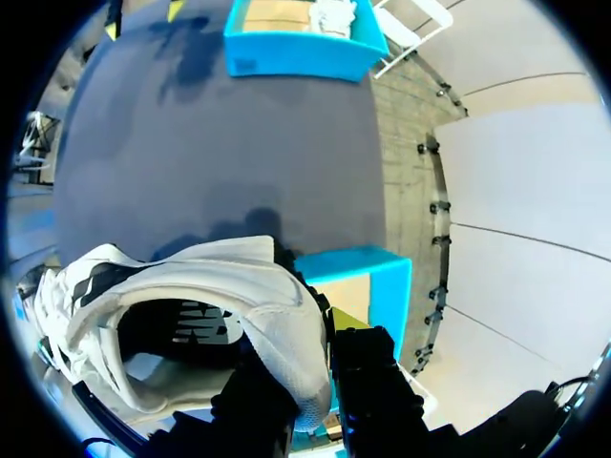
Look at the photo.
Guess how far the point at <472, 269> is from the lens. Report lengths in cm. ~128.4cm.
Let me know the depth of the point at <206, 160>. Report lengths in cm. ~32.4cm.
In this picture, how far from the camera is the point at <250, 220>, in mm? ~370mm.
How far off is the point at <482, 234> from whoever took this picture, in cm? ~113.4cm.
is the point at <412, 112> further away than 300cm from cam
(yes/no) No.
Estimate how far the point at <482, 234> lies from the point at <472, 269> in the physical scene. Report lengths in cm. ~32.9cm.
